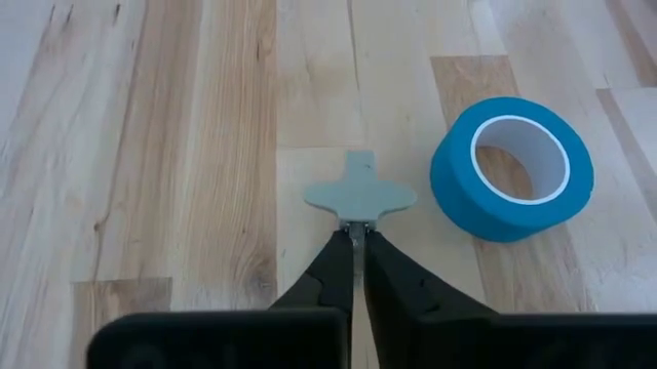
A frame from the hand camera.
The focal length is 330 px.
> Guess how far the spot at 358,45 is from the lens. (in centimeters) A rough figure will do.
Around 19 cm.
> How far does the spot at 31,290 lie from the point of view of this shot (centimeters)? A rough figure will do.
Around 14 cm.
> Verify: the spot at 372,289 has smaller depth from the camera than the spot at 32,301.
Yes.
> Seen from the camera, which is farther off, the blue tape roll at 513,169 or the spot at 416,305?
The blue tape roll at 513,169.
> Roughly how far is the blue tape roll at 513,169 from the spot at 471,158 in the actual scene (centimeters)? A rough figure will do.
Around 4 cm.
> More than 23 cm between the camera and the spot at 471,158?
No.
